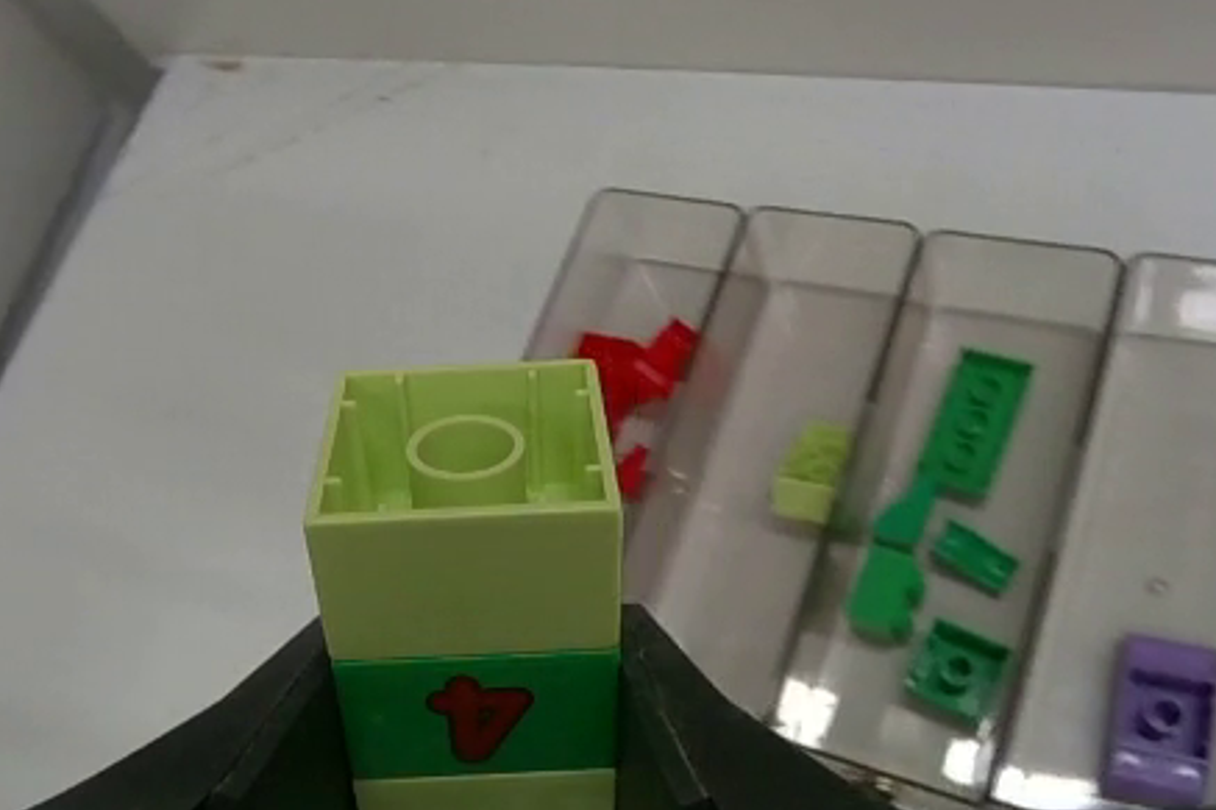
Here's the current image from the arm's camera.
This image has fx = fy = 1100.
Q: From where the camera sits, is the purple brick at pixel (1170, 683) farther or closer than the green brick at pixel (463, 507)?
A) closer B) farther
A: B
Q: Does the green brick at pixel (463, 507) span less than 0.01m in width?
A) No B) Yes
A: A
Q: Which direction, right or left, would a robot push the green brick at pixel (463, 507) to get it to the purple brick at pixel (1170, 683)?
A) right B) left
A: A
